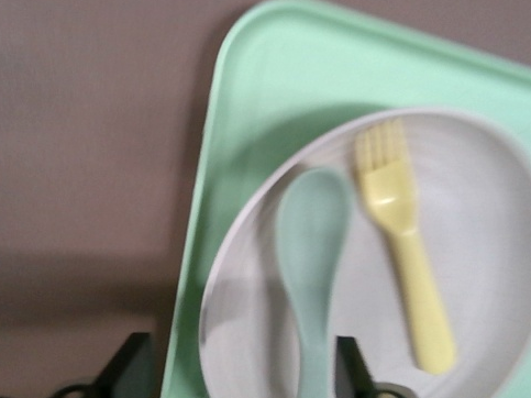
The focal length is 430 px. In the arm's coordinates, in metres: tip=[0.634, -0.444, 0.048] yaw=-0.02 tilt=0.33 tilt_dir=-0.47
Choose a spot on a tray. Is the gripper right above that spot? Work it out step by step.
Tray: at (306, 65)
Going straight down, the gripper lands at: (225, 328)
Error right in the picture ≈ 0.041 m
Error up in the picture ≈ 0.116 m
Picture right, in the arm's axes = (cos(yaw), sin(yaw)) = (cos(-0.02), sin(-0.02)) = (1.000, -0.020)
Picture up, in the arm's axes = (-sin(yaw), cos(yaw)) = (0.020, 1.000)
Move = error right × picture right + error up × picture up = 0.041 × (1.000, -0.020) + 0.116 × (0.020, 1.000) = (0.043, 0.115) m
Target = tip + move = (0.634, -0.444) + (0.043, 0.115) = (0.677, -0.329) m
Distance to move = √(0.043² + 0.115²) = 0.123 m
Lined up (within 0.02 m)? 0.123 ≥ 0.02, so no
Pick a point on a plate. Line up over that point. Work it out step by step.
Plate: at (484, 208)
Going straight down, the gripper lands at: (225, 328)
Error right in the picture ≈ 0.142 m
Error up in the picture ≈ 0.044 m
Picture right, in the arm's axes = (cos(yaw), sin(yaw)) = (cos(-0.02), sin(-0.02)) = (1.000, -0.020)
Picture up, in the arm's axes = (-sin(yaw), cos(yaw)) = (0.020, 1.000)
Move = error right × picture right + error up × picture up = 0.142 × (1.000, -0.020) + 0.044 × (0.020, 1.000) = (0.143, 0.041) m
Target = tip + move = (0.634, -0.444) + (0.143, 0.041) = (0.777, -0.403) m
Distance to move = √(0.143² + 0.041²) = 0.149 m
Lined up to begin with (within 0.02 m)? 0.149 ≥ 0.02, so no
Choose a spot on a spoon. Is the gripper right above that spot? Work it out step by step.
Spoon: at (316, 202)
Going straight down, the gripper lands at: (225, 328)
Error right in the picture ≈ 0.042 m
Error up in the picture ≈ 0.057 m
Picture right, in the arm's axes = (cos(yaw), sin(yaw)) = (cos(-0.02), sin(-0.02)) = (1.000, -0.020)
Picture up, in the arm's axes = (-sin(yaw), cos(yaw)) = (0.020, 1.000)
Move = error right × picture right + error up × picture up = 0.042 × (1.000, -0.020) + 0.057 × (0.020, 1.000) = (0.043, 0.056) m
Target = tip + move = (0.634, -0.444) + (0.043, 0.056) = (0.677, -0.388) m
Distance to move = √(0.043² + 0.056²) = 0.071 m
Lined up (within 0.02 m)? 0.071 ≥ 0.02, so no
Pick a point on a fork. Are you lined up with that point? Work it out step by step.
Fork: at (384, 169)
Going straight down, the gripper lands at: (225, 328)
Error right in the picture ≈ 0.077 m
Error up in the picture ≈ 0.069 m
Picture right, in the arm's axes = (cos(yaw), sin(yaw)) = (cos(-0.02), sin(-0.02)) = (1.000, -0.020)
Picture up, in the arm's axes = (-sin(yaw), cos(yaw)) = (0.020, 1.000)
Move = error right × picture right + error up × picture up = 0.077 × (1.000, -0.020) + 0.069 × (0.020, 1.000) = (0.078, 0.067) m
Target = tip + move = (0.634, -0.444) + (0.078, 0.067) = (0.712, -0.377) m
Distance to move = √(0.078² + 0.067²) = 0.103 m
Lined up (within 0.02 m)? 0.103 ≥ 0.02, so no
